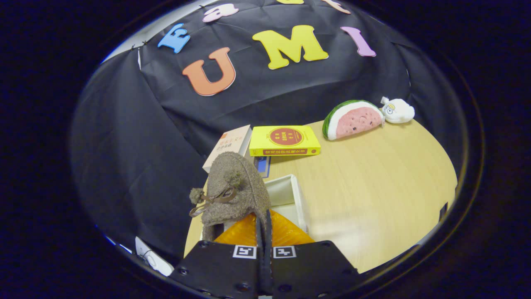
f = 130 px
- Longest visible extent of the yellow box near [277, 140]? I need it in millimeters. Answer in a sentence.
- Measured along its longest side, the yellow box near [277, 140] is about 264 mm.
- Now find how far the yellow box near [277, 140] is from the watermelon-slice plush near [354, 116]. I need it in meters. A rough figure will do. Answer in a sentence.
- The watermelon-slice plush near [354, 116] and the yellow box near [277, 140] are 0.34 m apart.
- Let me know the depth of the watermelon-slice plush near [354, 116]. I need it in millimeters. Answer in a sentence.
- Relative to the camera, the watermelon-slice plush near [354, 116] sits at a depth of 436 mm.
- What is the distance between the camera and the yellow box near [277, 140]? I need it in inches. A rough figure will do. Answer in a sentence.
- In this image, the depth of the yellow box near [277, 140] is roughly 20 in.
